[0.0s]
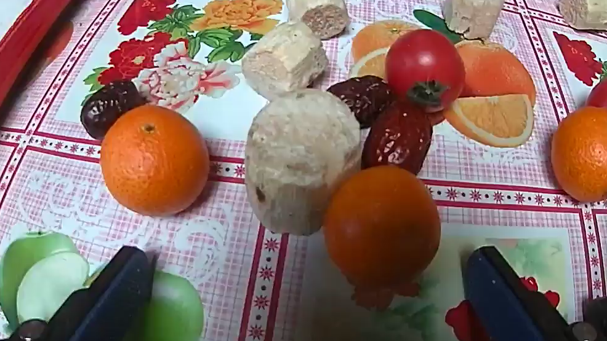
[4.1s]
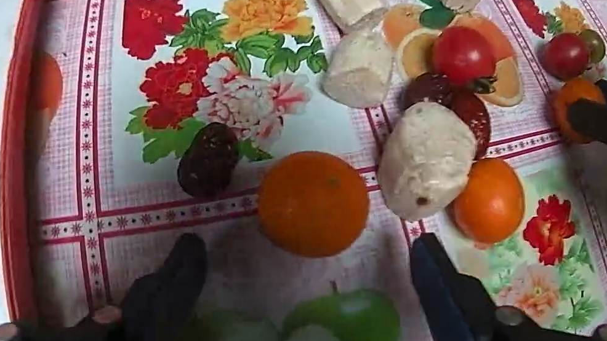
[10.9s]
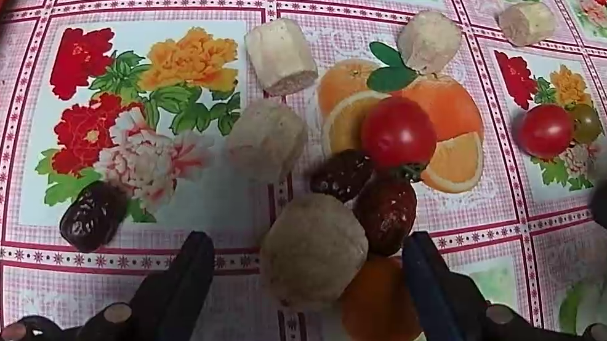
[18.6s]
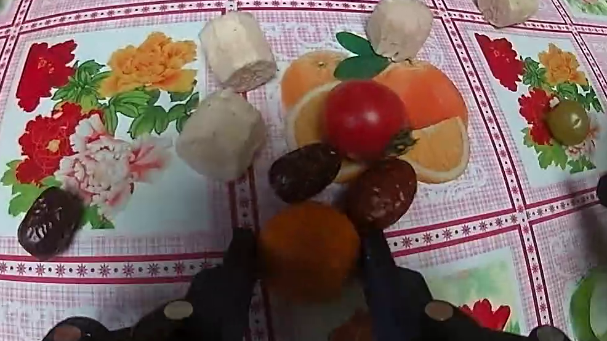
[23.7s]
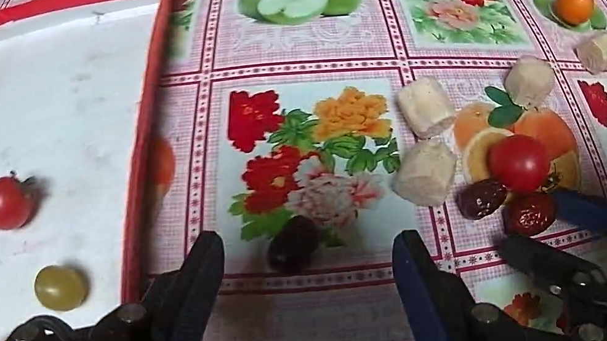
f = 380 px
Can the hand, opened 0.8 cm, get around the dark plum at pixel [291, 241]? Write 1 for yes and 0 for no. 0
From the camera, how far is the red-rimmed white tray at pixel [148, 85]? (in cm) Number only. 18.5
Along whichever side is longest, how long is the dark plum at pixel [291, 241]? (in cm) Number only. 2.7
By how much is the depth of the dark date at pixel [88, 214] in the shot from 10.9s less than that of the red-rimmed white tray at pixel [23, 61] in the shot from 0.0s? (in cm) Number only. 3.9
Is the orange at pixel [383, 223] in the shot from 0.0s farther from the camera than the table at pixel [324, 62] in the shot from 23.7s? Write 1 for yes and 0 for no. 0
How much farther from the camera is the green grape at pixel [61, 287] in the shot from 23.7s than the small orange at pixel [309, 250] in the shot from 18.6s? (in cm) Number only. 3.2
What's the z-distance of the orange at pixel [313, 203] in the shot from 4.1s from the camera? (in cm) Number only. 10.9
